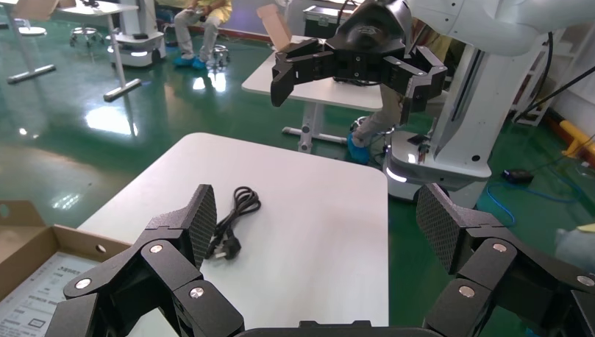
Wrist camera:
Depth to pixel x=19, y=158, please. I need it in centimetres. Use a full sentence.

From the lens, pixel x=19, y=158 is about 214 cm away.

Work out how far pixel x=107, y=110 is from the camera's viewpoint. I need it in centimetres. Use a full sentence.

From the viewpoint of this photo, pixel x=107, y=110 is 285 cm away.

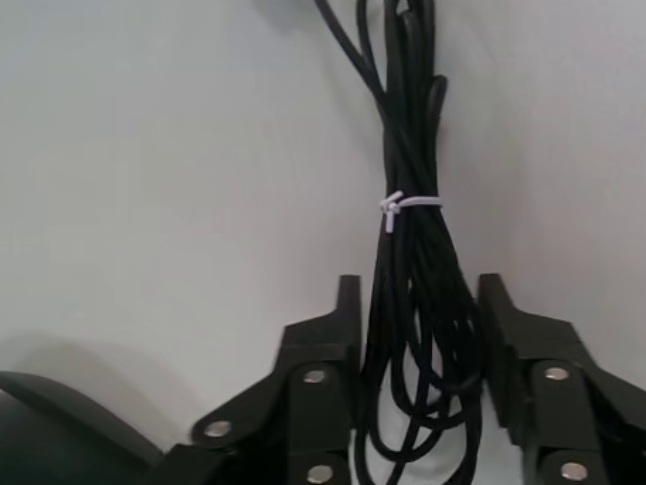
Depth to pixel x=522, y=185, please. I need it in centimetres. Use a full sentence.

From the lens, pixel x=522, y=185 is about 18 cm away.

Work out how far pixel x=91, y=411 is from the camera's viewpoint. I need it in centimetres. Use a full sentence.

From the viewpoint of this photo, pixel x=91, y=411 is 22 cm away.

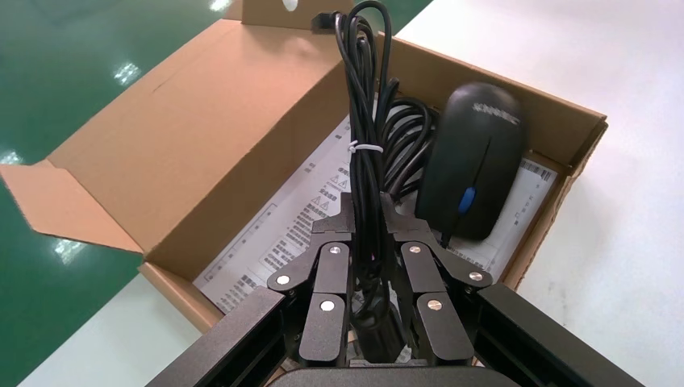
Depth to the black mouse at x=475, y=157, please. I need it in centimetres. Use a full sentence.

From the lens, the black mouse at x=475, y=157 is about 21 cm away.

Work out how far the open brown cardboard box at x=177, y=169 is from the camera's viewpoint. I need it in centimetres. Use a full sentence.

From the viewpoint of this photo, the open brown cardboard box at x=177, y=169 is 26 cm away.

